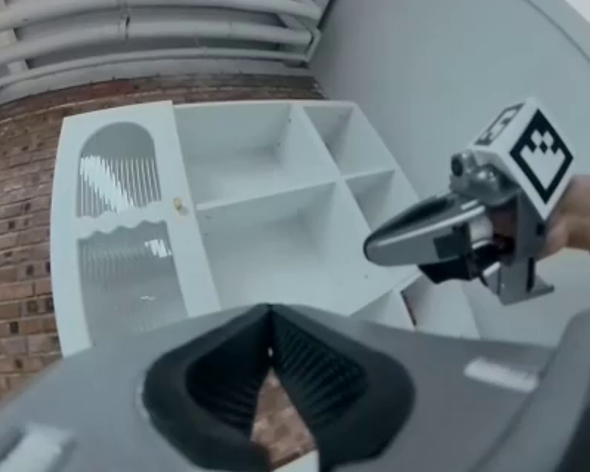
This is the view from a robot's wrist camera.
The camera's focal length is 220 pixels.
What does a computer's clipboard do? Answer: It temporarily holds copied or cut content so it can be pasted somewhere else.
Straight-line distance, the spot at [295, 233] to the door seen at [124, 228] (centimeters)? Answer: 52.8
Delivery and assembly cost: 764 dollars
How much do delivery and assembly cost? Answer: 764 dollars
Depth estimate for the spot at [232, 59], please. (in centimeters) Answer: 104.0
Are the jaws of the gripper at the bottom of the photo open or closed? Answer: They look closed, with the tips together
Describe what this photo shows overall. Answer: A white cabinet with open compartments and a ribbed glass panel on the left stands in a room, seen from a tilted angle. A dark gripper fills the bottom of the view, and another gripping device with a black and white square marker is on the right. Pale pipes run along the top.
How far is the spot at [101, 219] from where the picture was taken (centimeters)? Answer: 32.9
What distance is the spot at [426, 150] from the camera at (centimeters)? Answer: 88.8
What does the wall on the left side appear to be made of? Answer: Brick
